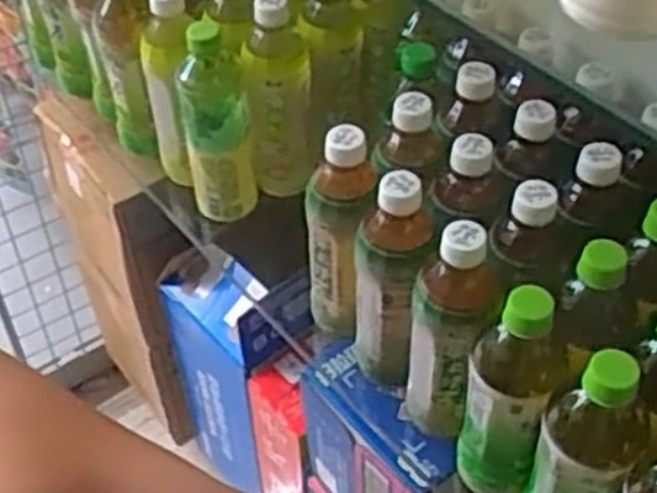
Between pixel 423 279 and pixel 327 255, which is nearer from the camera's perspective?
pixel 423 279

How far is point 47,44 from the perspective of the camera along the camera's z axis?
104.2 centimetres

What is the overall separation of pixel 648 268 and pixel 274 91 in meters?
0.37

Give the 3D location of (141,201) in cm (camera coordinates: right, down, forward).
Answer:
(-21.6, -5.2, 104.7)

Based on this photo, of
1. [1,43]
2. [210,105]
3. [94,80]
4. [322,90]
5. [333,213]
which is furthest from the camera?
[1,43]

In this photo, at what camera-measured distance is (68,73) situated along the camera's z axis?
1.04 m

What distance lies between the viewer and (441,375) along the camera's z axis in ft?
2.25

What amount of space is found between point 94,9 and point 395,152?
1.229 feet

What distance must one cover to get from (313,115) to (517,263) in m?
0.35

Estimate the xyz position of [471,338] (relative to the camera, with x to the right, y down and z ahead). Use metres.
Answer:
(0.101, 0.065, 0.637)

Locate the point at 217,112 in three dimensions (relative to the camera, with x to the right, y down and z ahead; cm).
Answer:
(-10.1, -12.1, 82.2)

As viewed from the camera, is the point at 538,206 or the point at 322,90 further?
the point at 322,90

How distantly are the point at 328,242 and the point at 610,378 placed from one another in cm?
26.7

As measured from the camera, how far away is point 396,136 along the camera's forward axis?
0.72 m

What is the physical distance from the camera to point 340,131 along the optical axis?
0.68m

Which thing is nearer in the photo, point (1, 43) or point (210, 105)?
point (210, 105)

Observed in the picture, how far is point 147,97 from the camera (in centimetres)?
90.9

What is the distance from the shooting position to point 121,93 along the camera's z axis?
36.79 inches

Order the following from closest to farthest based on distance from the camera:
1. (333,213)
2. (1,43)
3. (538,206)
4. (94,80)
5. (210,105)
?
(538,206)
(333,213)
(210,105)
(94,80)
(1,43)

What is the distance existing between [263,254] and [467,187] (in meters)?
0.44

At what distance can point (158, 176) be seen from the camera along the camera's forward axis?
1013 mm

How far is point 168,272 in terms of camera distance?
1.10m

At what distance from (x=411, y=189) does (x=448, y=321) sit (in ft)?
0.32
